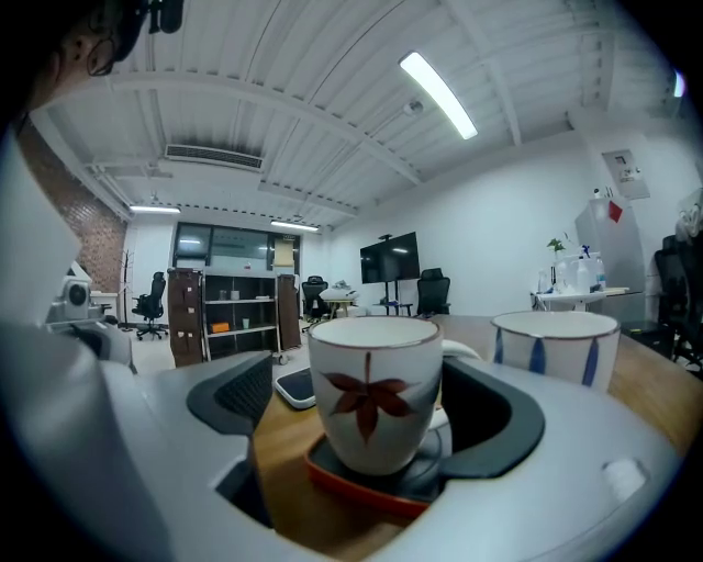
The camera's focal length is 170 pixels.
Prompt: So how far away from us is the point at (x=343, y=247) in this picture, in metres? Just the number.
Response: 4.524

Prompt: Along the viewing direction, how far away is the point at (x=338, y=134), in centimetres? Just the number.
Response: 168.4

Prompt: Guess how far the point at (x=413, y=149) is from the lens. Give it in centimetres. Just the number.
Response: 208.8

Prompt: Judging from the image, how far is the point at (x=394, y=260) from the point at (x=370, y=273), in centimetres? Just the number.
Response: 62.5

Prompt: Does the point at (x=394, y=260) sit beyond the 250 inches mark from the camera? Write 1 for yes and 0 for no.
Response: 0

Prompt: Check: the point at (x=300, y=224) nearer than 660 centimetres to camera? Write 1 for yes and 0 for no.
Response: 1

